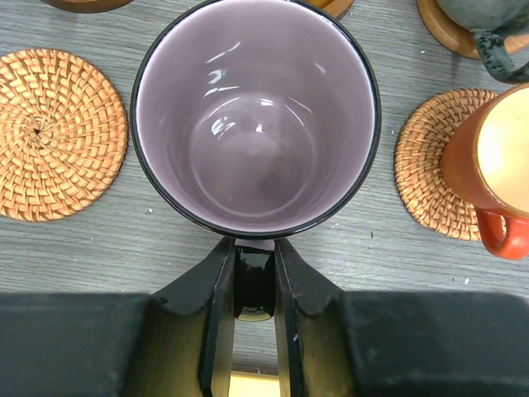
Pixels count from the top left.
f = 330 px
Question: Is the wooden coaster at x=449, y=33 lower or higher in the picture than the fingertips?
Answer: The wooden coaster at x=449, y=33 is higher in the picture.

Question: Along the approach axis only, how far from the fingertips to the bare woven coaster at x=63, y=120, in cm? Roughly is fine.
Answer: Something like 8cm.

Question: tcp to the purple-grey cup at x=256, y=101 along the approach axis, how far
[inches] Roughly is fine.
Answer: 2in or so.

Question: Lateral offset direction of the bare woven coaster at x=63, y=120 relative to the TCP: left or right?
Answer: Hmm, left.

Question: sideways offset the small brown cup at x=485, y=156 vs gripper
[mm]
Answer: My estimate is 108mm right.

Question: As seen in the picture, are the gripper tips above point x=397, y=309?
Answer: Yep.

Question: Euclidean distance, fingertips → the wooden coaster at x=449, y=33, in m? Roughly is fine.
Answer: Looks like 0.18m.

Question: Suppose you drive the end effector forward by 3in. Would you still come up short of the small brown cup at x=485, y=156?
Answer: nope

